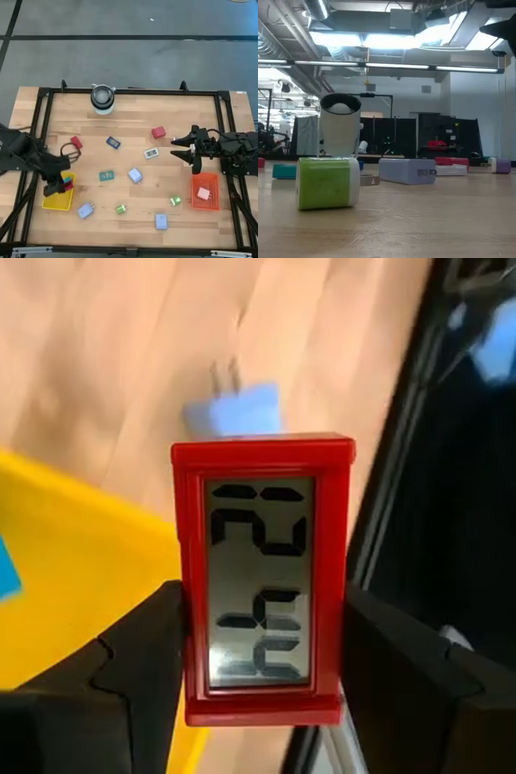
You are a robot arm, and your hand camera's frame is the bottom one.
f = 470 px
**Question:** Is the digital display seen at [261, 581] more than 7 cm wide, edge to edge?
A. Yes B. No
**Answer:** B

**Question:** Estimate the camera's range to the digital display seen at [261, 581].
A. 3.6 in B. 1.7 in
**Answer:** A

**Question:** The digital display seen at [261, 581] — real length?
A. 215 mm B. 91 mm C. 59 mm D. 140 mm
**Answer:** C

